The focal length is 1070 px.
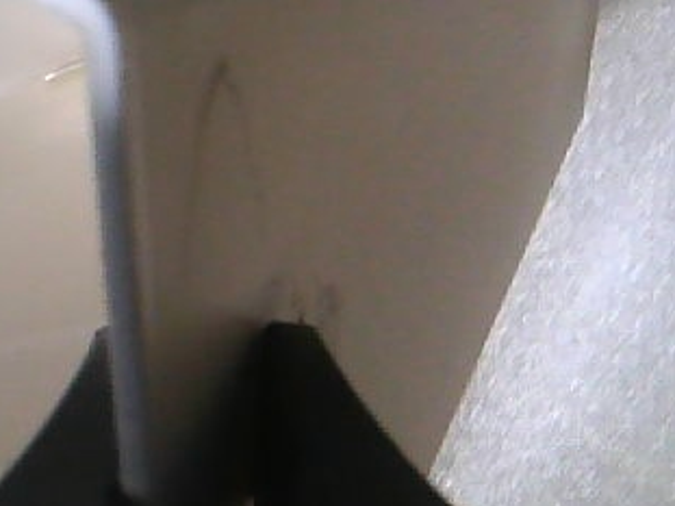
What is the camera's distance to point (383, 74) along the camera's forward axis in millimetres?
124

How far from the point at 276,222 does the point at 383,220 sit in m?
0.042

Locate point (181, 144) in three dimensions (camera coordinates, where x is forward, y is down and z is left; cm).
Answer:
(8.2, -0.8, 1.2)

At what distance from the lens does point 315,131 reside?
11.0 centimetres

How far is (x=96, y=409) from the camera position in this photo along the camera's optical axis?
0.096 meters

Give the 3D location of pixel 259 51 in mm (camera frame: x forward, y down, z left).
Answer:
(91, -17, 7)

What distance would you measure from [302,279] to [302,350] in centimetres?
1.3

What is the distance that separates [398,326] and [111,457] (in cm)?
9.9

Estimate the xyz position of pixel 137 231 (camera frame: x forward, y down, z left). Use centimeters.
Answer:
(8.0, -0.2, 1.5)

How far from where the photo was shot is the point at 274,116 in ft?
0.325

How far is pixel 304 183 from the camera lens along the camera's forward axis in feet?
0.367

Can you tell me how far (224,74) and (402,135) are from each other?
0.058 meters

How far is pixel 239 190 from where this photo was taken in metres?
0.097

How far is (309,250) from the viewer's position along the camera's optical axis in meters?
0.121

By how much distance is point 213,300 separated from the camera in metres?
0.098

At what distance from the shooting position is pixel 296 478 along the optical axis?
90mm
